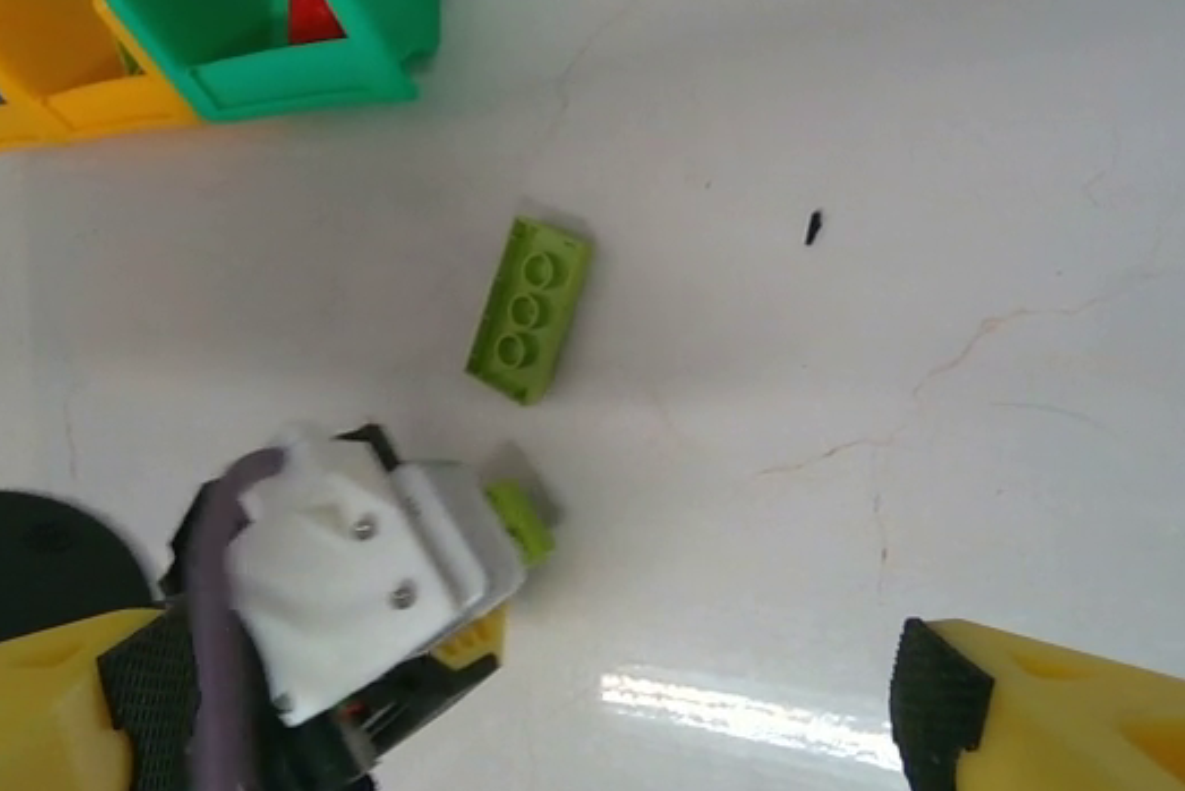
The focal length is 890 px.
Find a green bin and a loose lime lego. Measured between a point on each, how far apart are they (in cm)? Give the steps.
Green bin: pixel (368, 10), depth ≈ 31.2 cm
Loose lime lego: pixel (531, 309), depth ≈ 33.2 cm
Offset across the image ≈ 11.9 cm
Depth offset = 33.2 − 31.2 = 2.0 cm
Total distance = √(offset across the image² + depth offset²) = √(11.9² + 2.0²) = 12.1 cm
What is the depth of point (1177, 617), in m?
0.231
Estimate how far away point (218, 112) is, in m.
0.386
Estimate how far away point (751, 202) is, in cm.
29.1
